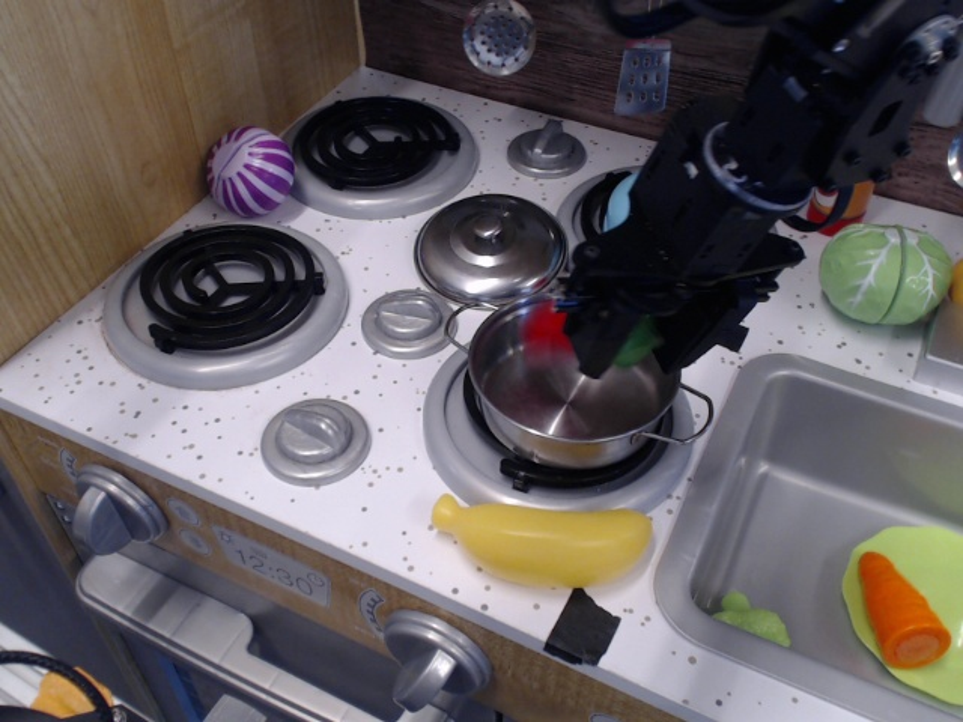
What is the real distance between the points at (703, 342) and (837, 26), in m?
0.16
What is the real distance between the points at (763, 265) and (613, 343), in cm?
6.4
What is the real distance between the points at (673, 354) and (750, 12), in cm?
20.9
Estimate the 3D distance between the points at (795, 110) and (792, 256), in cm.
9.1
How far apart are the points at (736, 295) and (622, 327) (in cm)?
5.2
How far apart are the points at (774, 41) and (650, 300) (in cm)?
10.6
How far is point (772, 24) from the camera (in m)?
0.23
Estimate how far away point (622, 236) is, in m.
0.33
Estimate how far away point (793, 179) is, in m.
0.29
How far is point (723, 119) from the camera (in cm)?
31.8
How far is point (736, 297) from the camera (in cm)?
36.1
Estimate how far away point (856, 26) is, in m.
0.23
